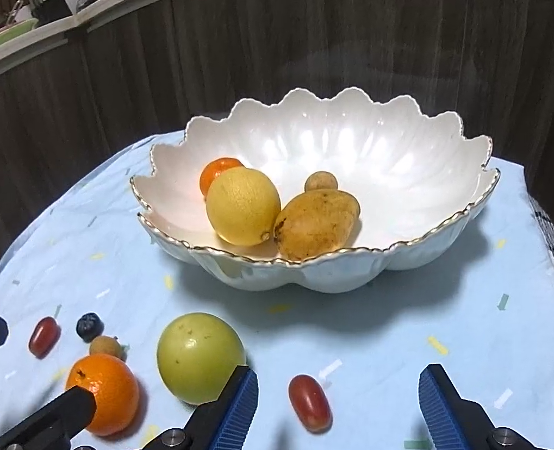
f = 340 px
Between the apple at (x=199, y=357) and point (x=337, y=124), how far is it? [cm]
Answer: The distance from point (x=337, y=124) to the apple at (x=199, y=357) is 29.3 cm.
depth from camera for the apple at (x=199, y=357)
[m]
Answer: The estimated depth of the apple at (x=199, y=357) from the camera is 0.146 m.
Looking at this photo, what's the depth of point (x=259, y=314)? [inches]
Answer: Along the camera's viewing axis, point (x=259, y=314) is 8.2 in out.
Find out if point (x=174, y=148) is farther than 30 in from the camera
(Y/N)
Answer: N
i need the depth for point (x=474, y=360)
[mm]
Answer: Point (x=474, y=360) appears at a camera distance of 150 mm.
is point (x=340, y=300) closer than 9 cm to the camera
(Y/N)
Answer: N
